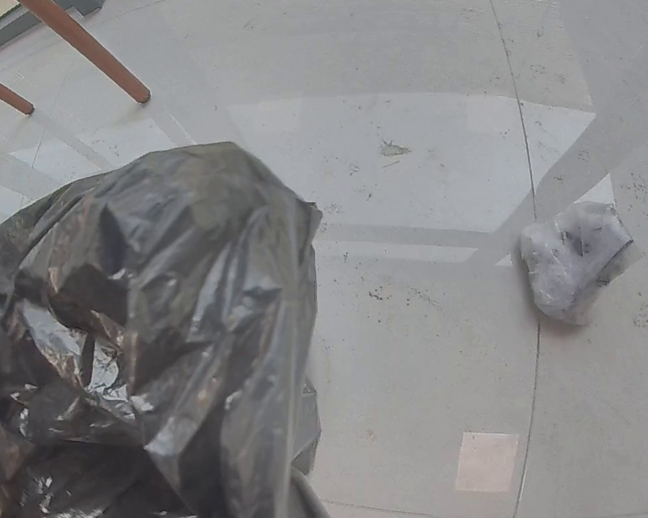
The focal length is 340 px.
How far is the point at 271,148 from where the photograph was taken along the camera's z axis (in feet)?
1.34

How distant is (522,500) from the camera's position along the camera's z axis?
0.28 metres

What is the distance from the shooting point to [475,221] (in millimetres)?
355

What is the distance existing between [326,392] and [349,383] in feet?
0.08

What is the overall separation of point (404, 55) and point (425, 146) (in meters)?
0.14

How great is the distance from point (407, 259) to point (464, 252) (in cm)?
6.0

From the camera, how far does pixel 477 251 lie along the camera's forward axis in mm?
349

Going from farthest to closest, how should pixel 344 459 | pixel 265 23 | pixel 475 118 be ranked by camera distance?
pixel 265 23, pixel 475 118, pixel 344 459

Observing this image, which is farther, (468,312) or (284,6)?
(284,6)

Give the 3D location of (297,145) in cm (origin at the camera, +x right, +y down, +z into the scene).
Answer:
(-2.9, -13.6, 40.4)

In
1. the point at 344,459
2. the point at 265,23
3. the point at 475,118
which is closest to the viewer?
the point at 344,459

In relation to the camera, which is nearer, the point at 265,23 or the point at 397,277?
the point at 397,277

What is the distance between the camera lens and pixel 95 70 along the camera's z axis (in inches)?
20.48

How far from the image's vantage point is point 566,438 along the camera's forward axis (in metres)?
0.29

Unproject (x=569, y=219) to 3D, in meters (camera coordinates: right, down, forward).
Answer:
(0.242, -0.042, 0.308)

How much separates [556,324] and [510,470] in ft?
0.49

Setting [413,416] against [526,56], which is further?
[526,56]

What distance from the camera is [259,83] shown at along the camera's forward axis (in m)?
0.44

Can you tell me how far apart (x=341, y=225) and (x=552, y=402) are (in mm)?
283

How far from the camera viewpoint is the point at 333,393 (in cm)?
33.5

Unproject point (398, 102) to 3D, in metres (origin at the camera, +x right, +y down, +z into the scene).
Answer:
(0.091, -0.186, 0.398)

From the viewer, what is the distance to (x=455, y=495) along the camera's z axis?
288 millimetres

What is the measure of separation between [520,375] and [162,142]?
52.3cm
